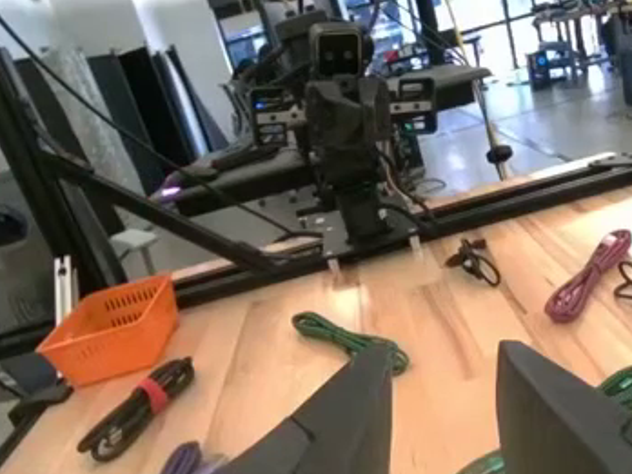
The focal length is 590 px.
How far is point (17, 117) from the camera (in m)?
0.661
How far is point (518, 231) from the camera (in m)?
0.712
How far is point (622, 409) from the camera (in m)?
0.077
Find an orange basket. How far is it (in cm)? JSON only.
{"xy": [104, 344], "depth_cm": 59.1}
